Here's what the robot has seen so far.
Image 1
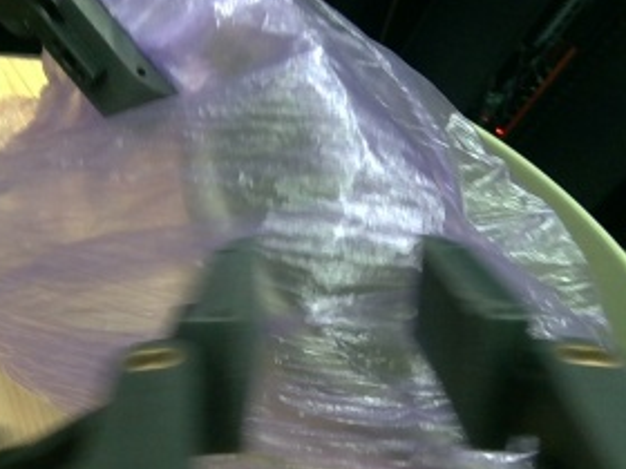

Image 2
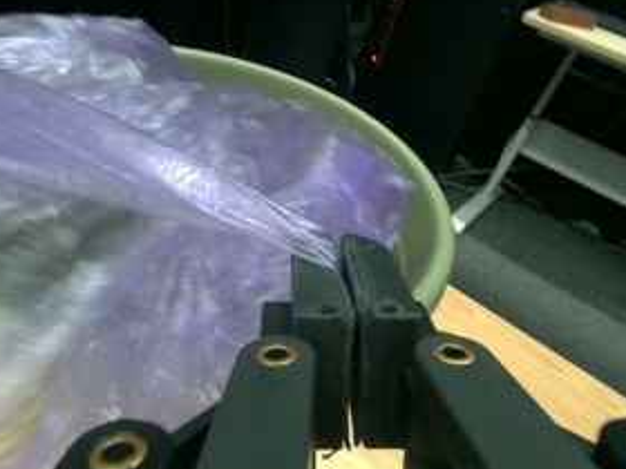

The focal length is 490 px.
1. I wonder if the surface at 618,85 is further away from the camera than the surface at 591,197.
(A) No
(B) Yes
(A)
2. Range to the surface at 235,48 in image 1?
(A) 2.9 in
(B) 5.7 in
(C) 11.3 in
(B)
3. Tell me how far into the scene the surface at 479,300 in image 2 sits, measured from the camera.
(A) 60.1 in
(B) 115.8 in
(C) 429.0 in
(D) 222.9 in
(A)
